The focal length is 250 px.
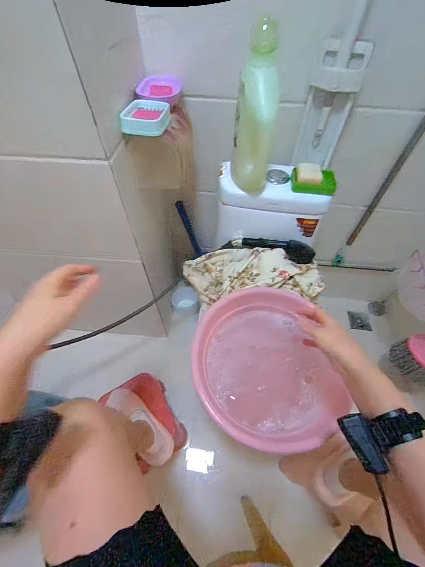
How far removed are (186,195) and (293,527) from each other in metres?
1.30

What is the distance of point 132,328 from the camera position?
43.79 inches

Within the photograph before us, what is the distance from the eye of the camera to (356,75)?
584 millimetres

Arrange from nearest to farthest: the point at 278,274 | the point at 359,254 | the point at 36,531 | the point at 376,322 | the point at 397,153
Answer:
1. the point at 36,531
2. the point at 278,274
3. the point at 397,153
4. the point at 359,254
5. the point at 376,322

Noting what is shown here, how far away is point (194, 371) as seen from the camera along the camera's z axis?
1.826 feet

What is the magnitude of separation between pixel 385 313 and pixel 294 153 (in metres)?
0.91

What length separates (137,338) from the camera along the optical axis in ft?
3.68

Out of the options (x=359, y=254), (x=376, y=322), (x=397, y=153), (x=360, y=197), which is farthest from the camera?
(x=376, y=322)

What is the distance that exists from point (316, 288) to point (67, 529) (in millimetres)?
692

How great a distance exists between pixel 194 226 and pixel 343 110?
60.8 cm

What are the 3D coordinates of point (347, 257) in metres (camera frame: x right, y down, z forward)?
(0.587, -0.113, 1.065)

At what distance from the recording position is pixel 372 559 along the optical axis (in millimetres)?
352

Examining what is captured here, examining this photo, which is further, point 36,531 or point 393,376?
point 393,376

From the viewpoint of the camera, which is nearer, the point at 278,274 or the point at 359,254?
the point at 278,274

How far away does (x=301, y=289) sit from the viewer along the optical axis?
69.3cm

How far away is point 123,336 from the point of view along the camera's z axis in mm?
1091

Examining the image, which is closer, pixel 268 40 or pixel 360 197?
pixel 268 40

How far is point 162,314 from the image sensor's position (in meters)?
1.17

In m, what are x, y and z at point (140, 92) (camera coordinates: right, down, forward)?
(-0.176, -0.468, 0.602)

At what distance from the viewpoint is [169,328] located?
1.18m

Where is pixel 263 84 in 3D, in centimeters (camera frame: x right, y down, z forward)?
(10.4, -40.7, 50.2)

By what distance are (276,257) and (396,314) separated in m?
0.83

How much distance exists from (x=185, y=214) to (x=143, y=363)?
688 mm
